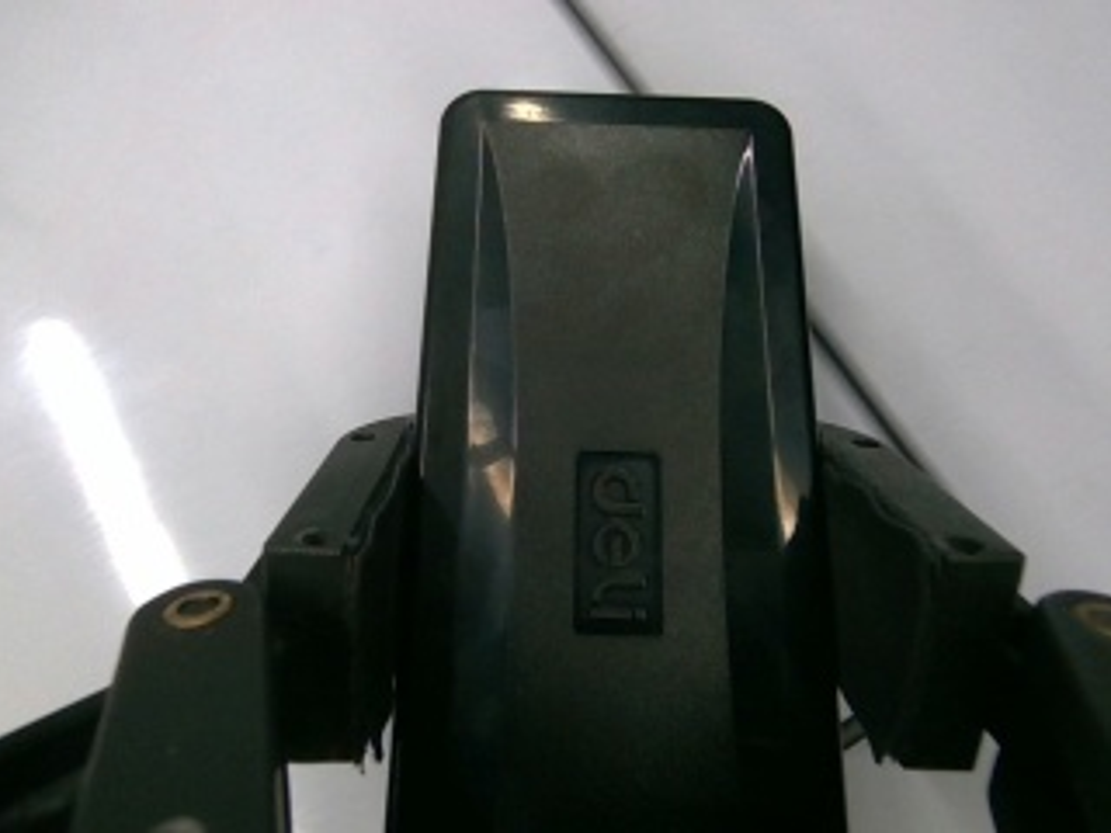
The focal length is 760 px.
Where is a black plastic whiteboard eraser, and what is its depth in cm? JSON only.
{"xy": [609, 456], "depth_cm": 7.9}
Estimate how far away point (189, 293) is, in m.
0.13
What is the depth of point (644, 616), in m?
0.07
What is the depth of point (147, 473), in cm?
12.0
